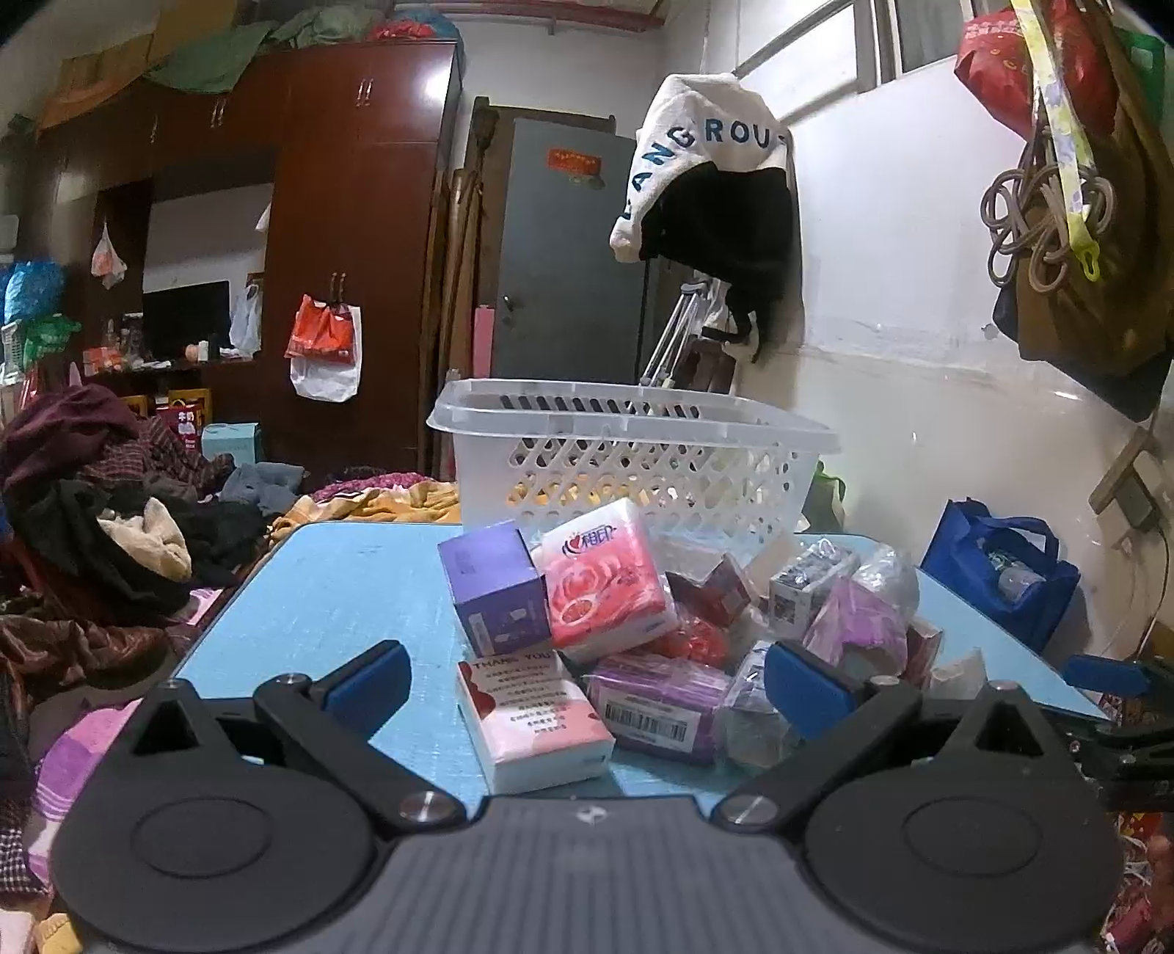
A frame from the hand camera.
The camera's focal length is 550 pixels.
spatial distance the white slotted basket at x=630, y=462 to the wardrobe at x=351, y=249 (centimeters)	227.9
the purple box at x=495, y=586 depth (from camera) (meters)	0.227
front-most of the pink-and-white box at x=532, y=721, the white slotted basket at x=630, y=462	pink-and-white box
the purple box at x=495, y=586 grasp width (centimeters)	3.9
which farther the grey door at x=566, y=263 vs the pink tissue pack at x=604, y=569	grey door
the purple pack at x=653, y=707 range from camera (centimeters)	22.3
